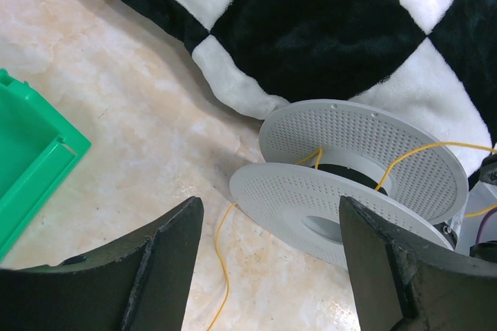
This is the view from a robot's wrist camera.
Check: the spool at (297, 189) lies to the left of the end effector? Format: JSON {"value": false}
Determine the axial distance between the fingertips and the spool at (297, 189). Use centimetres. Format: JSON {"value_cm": 4.9}
